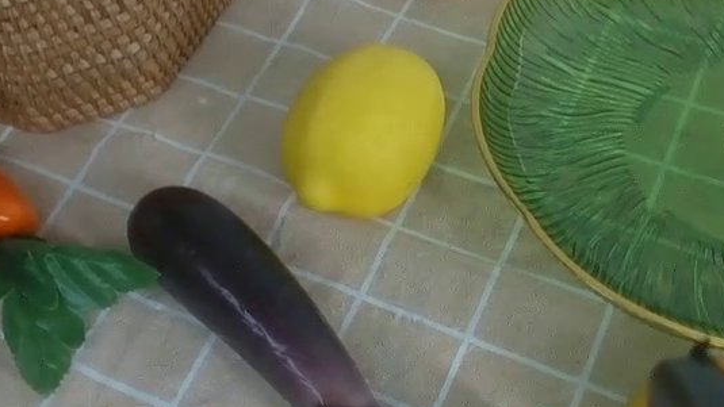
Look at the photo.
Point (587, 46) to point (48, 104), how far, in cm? 25.8
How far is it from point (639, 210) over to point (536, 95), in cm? 7.1
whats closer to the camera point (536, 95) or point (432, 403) point (432, 403)
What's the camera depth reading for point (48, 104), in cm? 56.0
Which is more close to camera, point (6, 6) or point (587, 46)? point (6, 6)
